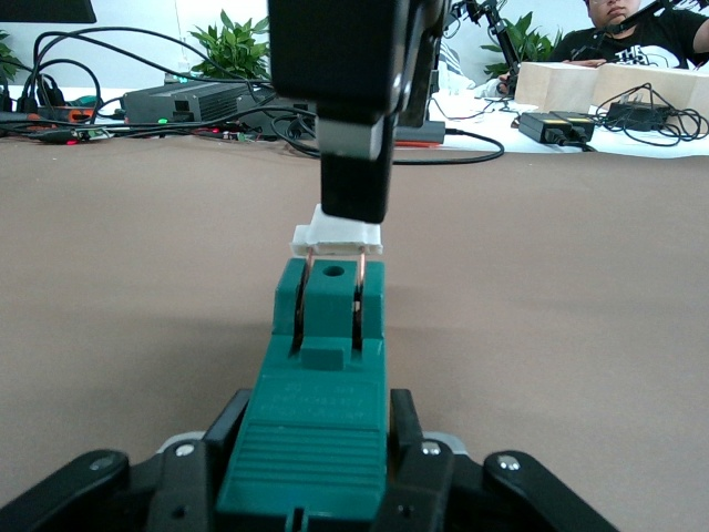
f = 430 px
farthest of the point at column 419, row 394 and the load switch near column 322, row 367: The point at column 419, row 394.
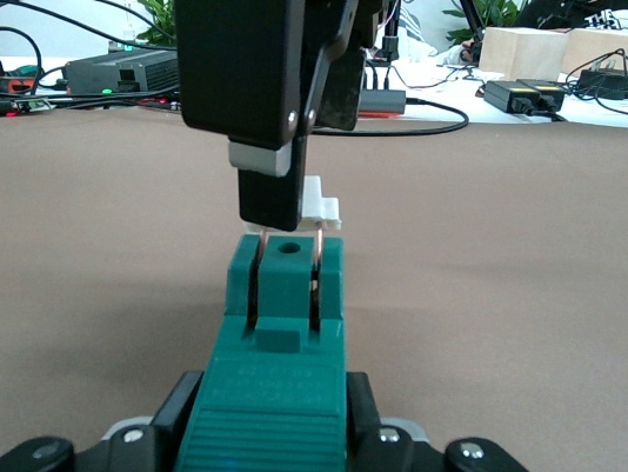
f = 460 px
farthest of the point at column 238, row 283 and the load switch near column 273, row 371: The point at column 238, row 283.
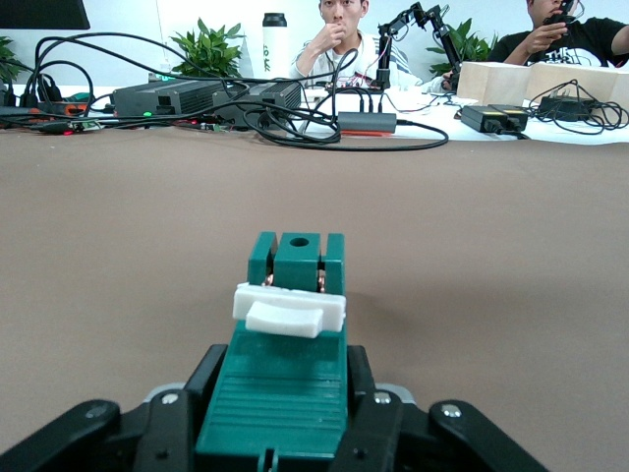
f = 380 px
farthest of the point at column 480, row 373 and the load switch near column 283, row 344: The point at column 480, row 373.
